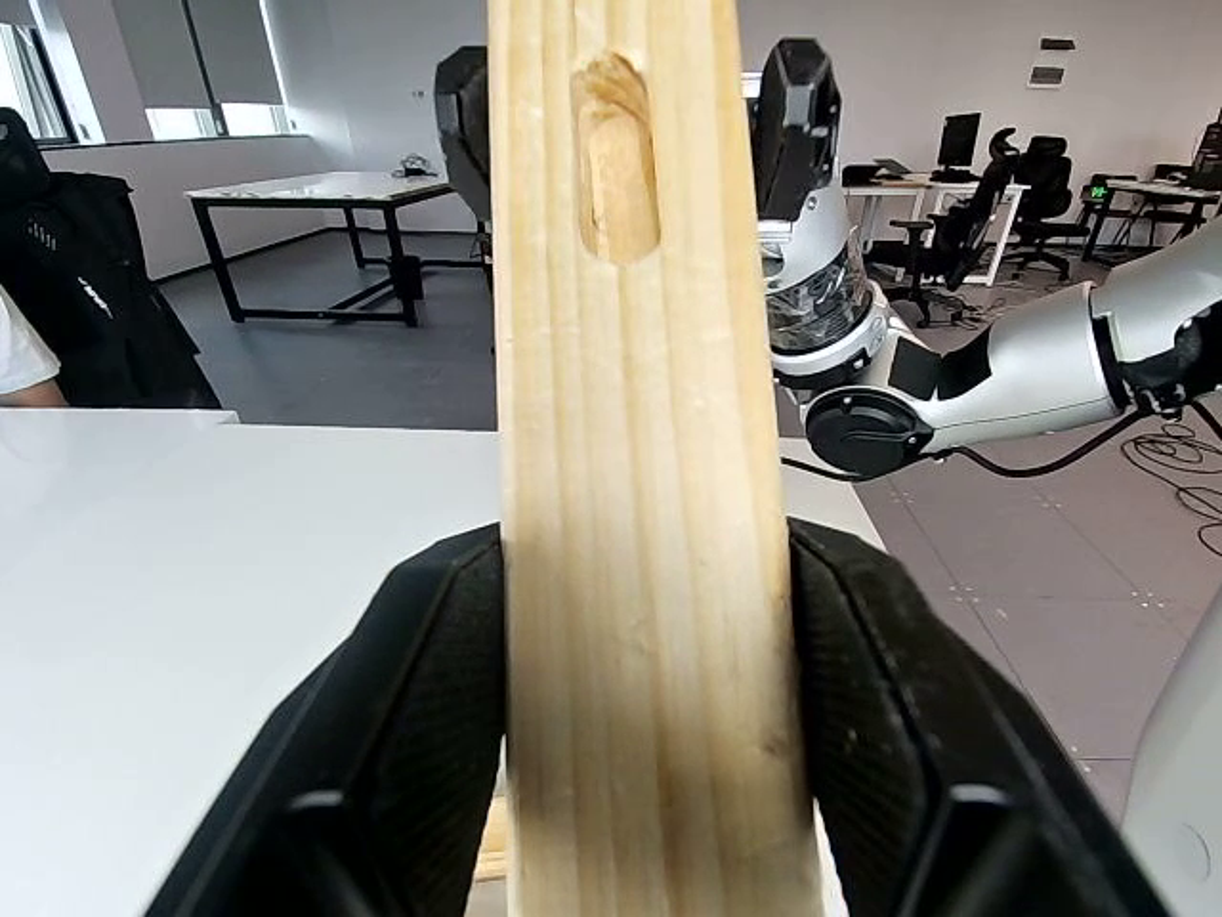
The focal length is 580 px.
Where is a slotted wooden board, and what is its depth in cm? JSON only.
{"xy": [659, 801], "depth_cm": 7.5}
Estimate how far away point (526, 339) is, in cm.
8.6
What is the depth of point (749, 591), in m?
0.08
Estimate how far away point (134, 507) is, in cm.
57.2
